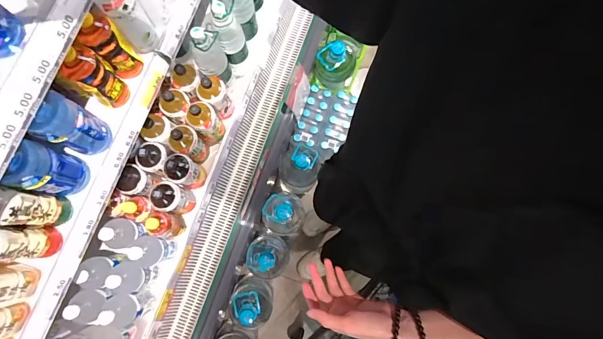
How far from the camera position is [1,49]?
0.464m

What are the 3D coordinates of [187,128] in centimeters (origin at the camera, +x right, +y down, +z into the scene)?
(-34.5, -12.3, 103.8)

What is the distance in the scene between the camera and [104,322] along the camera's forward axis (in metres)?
0.874

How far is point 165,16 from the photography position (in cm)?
80.9

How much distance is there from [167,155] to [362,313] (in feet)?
2.553

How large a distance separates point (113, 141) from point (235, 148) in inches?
19.61

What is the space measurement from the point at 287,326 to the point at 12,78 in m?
1.360

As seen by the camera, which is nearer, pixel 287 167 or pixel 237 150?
pixel 237 150

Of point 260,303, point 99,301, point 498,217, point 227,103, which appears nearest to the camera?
point 498,217

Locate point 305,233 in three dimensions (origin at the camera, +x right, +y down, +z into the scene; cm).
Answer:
(1.9, 28.8, 155.5)

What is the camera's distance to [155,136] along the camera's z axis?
3.376 feet

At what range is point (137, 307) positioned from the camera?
3.209 feet

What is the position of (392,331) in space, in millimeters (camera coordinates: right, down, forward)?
(123, 218, 464)

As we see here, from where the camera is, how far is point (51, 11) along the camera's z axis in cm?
49.9

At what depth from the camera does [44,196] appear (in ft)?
2.230

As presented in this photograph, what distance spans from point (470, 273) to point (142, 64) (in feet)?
2.585

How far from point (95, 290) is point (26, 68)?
67.7cm

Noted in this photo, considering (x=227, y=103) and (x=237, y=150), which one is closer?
(x=227, y=103)

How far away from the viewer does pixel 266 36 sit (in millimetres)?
1296

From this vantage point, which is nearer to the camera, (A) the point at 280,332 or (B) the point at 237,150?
(B) the point at 237,150

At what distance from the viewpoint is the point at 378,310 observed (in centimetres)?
49.7

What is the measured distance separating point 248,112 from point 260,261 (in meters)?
0.548

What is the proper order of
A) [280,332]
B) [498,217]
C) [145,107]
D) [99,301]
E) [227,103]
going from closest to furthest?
[498,217]
[145,107]
[99,301]
[227,103]
[280,332]
